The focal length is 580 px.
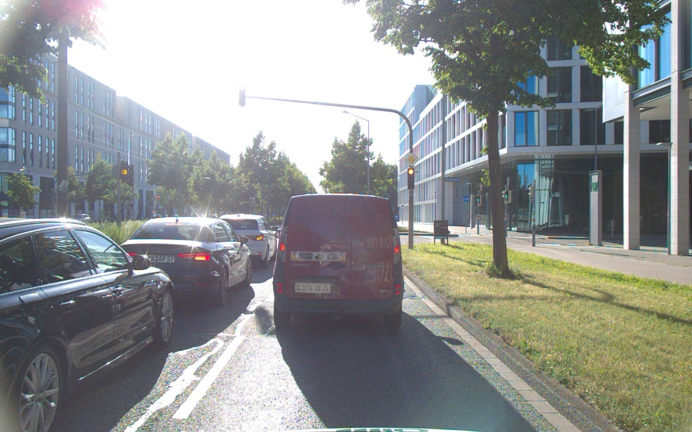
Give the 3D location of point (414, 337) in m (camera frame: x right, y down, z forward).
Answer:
(0.80, 1.52, 7.42)

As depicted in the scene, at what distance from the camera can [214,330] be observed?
7630 mm

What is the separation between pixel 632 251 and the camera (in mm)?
26149

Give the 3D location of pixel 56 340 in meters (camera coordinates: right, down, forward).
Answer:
(-2.07, 0.86, 4.08)

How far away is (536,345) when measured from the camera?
20.7 ft

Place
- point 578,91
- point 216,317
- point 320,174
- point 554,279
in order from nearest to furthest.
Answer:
point 216,317, point 554,279, point 578,91, point 320,174

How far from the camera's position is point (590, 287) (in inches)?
461

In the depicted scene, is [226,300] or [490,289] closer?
[226,300]

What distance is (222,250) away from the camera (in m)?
9.17

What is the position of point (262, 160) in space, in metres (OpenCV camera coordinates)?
(-10.42, -5.85, 67.94)

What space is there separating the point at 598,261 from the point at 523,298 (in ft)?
43.4

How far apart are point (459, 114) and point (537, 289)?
61560mm

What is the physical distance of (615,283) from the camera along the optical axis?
13.3 m

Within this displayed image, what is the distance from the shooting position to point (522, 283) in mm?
12112

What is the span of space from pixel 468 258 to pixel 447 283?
7243mm

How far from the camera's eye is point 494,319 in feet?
25.8

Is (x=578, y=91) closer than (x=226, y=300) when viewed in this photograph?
No

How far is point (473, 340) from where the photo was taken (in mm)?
7432

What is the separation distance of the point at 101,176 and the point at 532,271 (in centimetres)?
7350

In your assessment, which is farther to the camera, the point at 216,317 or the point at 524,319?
the point at 216,317

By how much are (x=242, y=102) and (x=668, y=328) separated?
1849 centimetres

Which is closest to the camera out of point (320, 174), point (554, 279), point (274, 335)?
point (274, 335)

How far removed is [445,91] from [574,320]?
7.74 metres
